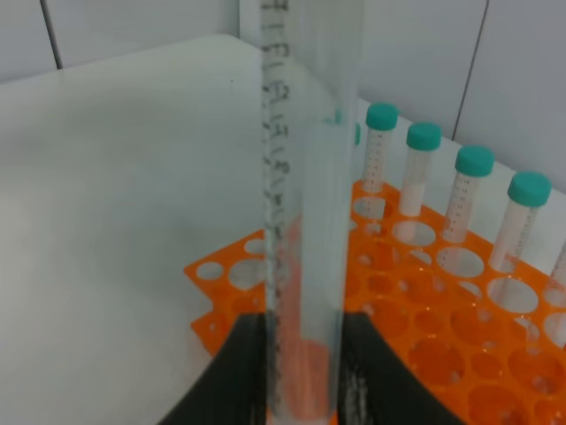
**Question:** Quick one: depth of the surface at (379, 88)?
**Answer:** 25.2 in.

**Question:** Quick one: depth of the surface at (447, 276)?
**Answer:** 13.0 in.

**Question:** Quick one: depth of the surface at (214, 350)?
**Answer:** 13.0 in.

**Question:** Quick one: depth of the surface at (431, 289)?
**Answer:** 12.9 in.

**Question:** Quick one: depth of the surface at (484, 277)?
**Answer:** 12.9 in.

**Question:** Quick one: depth of the surface at (460, 284)?
**Answer:** 12.8 in.

**Question:** What's the distance from my viewpoint to the surface at (388, 383)?
**Answer:** 3.3 in.

